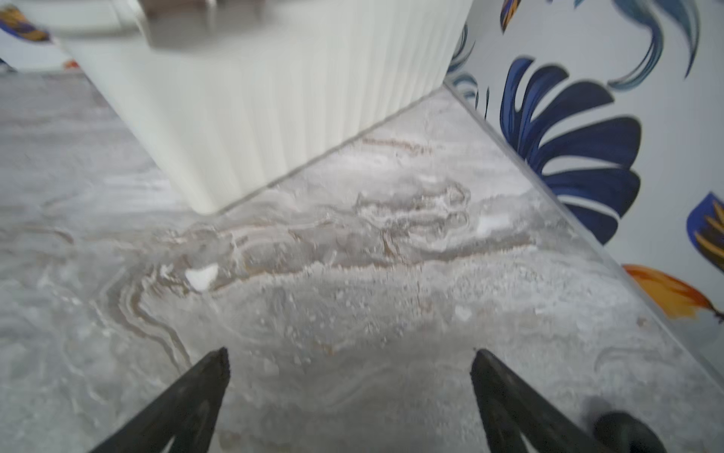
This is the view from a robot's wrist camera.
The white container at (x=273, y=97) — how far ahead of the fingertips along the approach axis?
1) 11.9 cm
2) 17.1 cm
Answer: 1
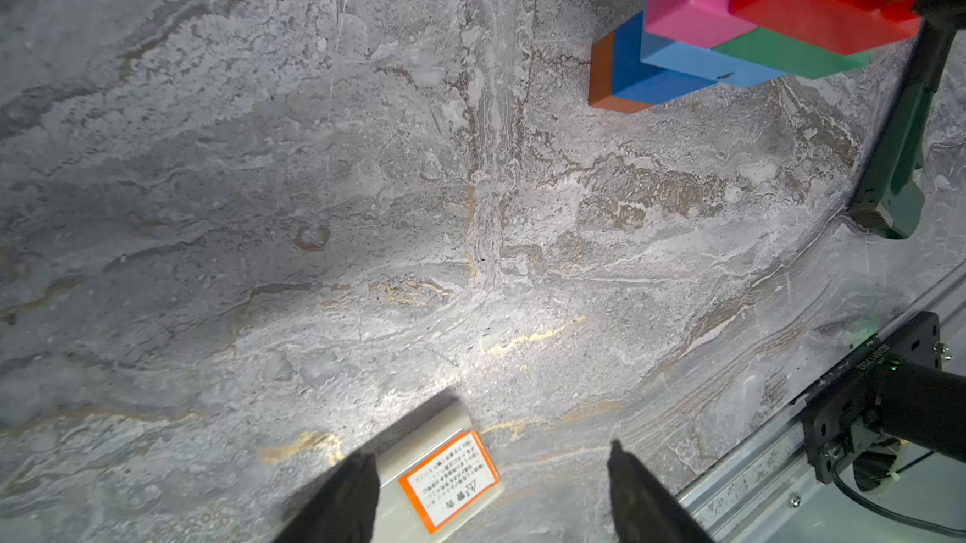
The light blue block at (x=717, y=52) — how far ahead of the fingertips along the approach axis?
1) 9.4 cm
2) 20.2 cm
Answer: 1
